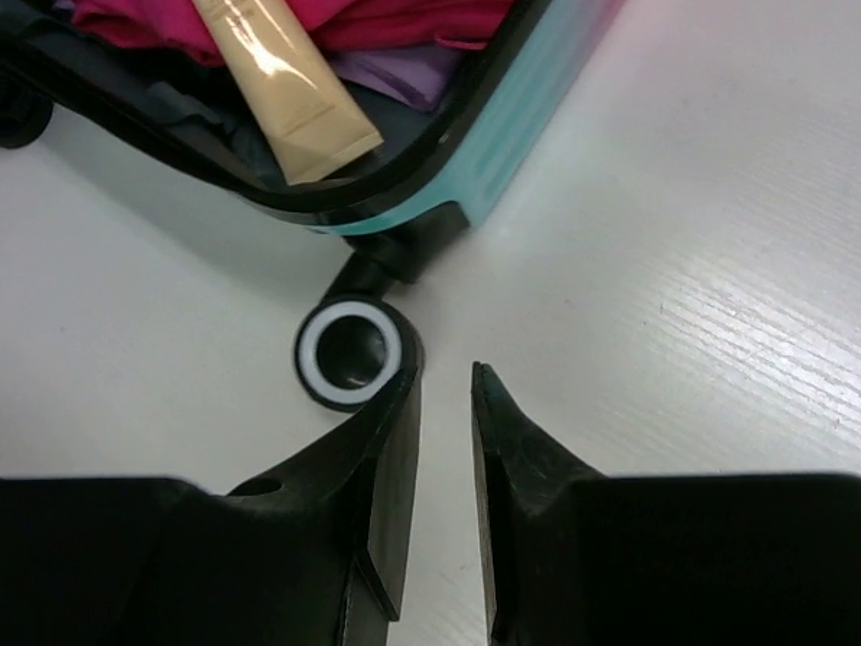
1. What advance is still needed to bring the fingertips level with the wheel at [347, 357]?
~3.1 inches
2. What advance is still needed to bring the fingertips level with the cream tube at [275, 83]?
~5.6 inches
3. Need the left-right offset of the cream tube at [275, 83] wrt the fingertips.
left: 2.9 inches
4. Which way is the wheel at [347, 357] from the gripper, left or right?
left
